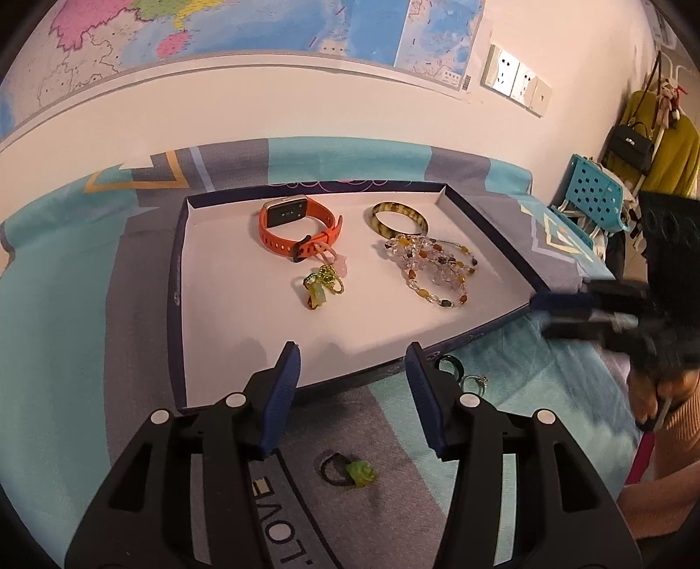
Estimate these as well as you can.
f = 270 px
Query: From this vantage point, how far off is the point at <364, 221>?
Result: ~26.2 cm
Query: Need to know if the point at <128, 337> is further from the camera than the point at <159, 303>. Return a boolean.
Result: false
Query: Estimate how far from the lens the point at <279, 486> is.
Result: ~10.2 cm
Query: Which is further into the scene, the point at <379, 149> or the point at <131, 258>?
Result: the point at <379, 149>
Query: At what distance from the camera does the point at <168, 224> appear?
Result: ~20.9 cm
